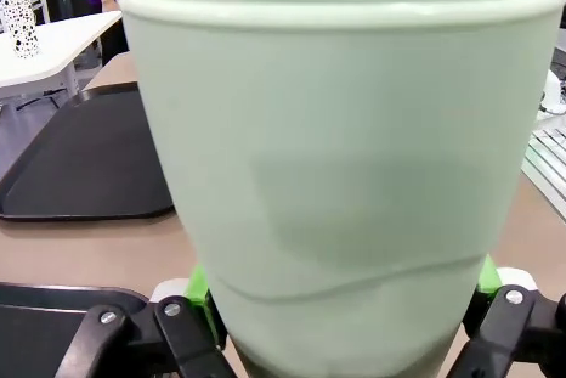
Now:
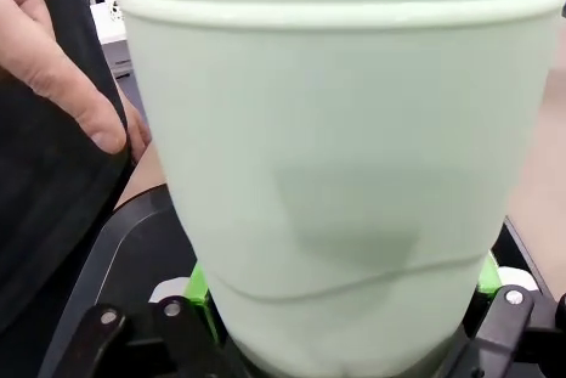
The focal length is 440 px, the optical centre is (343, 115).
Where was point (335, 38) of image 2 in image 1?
moved
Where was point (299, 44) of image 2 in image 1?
moved
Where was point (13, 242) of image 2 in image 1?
out of view
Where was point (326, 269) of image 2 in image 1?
moved
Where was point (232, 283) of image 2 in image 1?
on the gripper
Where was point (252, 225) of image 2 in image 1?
on the gripper
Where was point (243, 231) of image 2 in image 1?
on the gripper
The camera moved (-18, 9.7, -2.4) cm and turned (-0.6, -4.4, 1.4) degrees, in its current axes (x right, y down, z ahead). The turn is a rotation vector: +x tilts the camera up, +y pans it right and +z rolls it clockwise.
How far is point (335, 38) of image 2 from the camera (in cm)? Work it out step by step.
In image 1: it moved, so can't triangulate
Estimated depth ≈ 5.2 cm
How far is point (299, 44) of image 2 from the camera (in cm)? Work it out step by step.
In image 1: it moved, so can't triangulate
Estimated depth ≈ 5.2 cm
